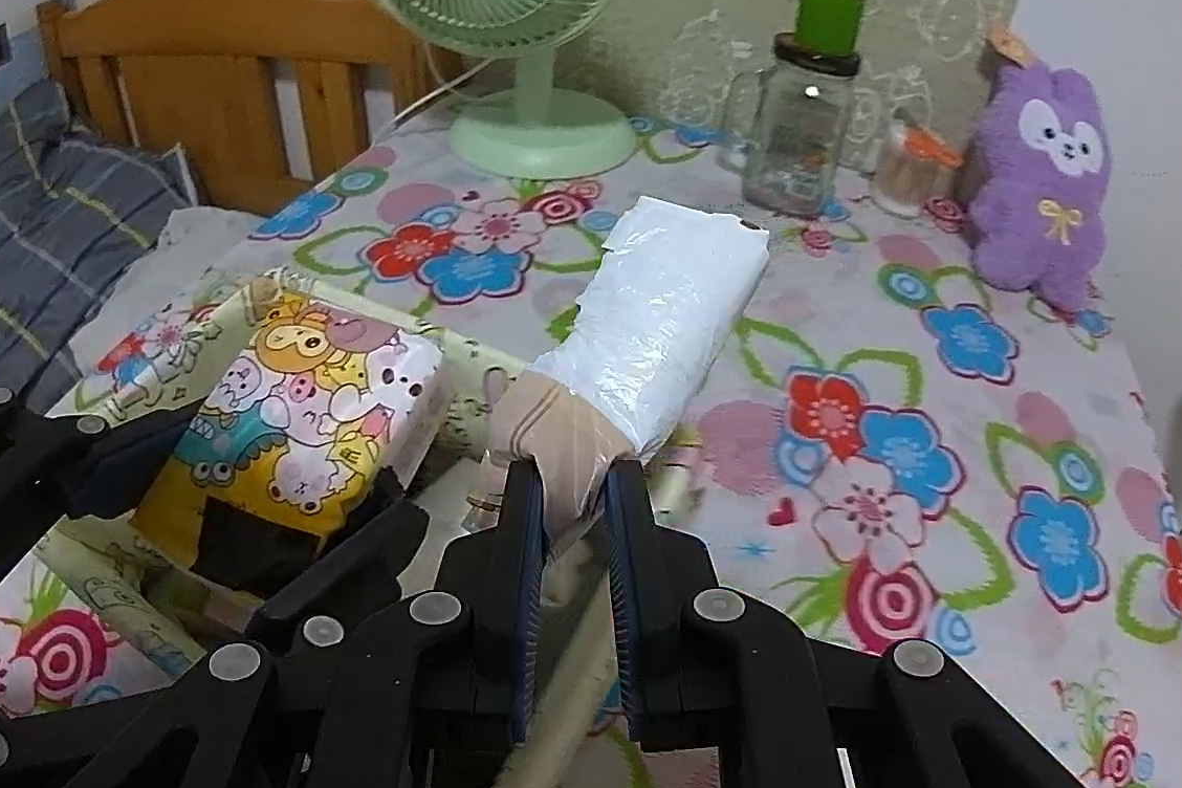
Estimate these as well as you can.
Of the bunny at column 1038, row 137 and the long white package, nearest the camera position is the long white package.
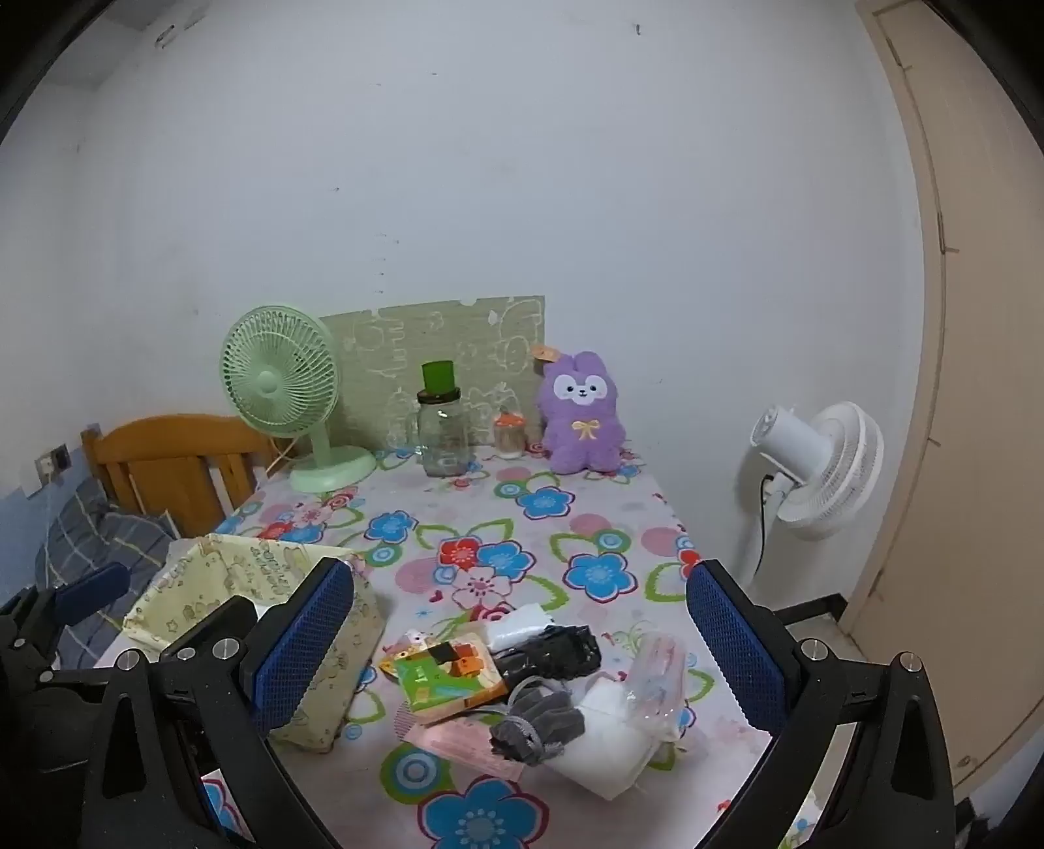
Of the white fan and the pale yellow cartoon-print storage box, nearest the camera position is the pale yellow cartoon-print storage box.
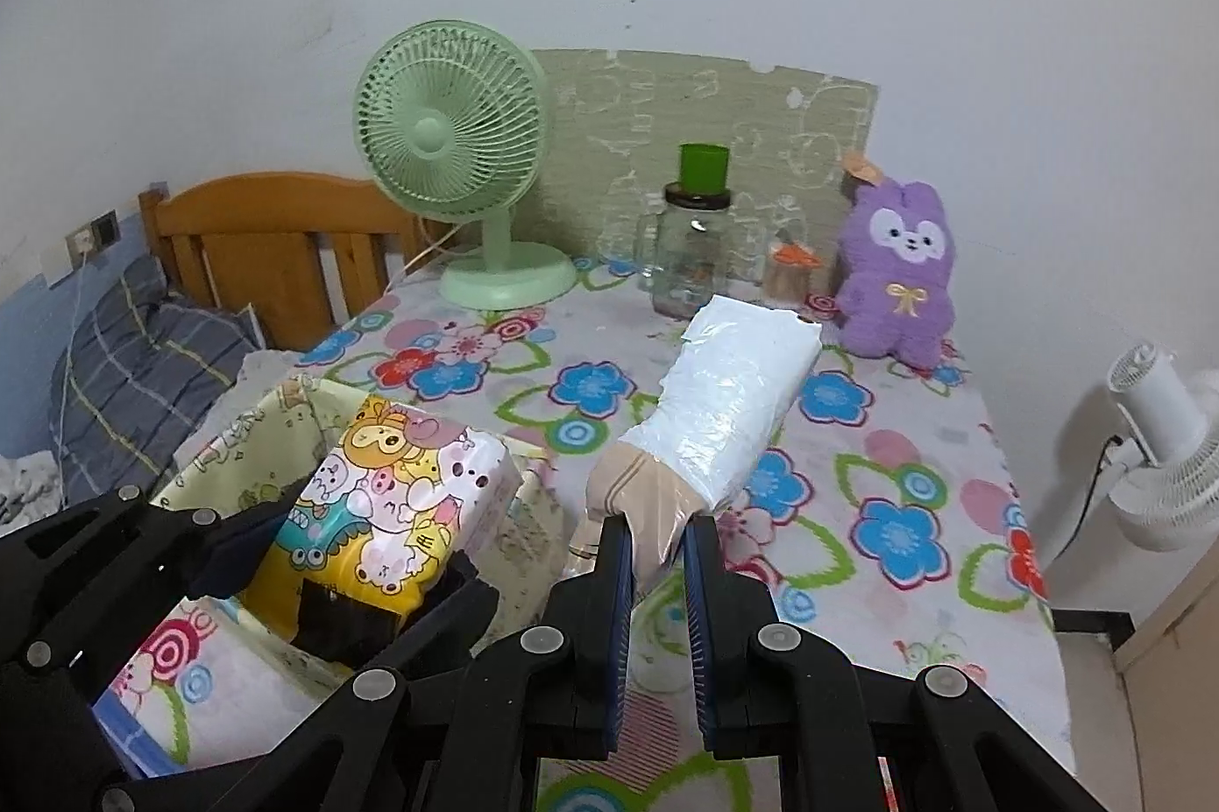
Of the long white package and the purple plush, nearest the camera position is the long white package.
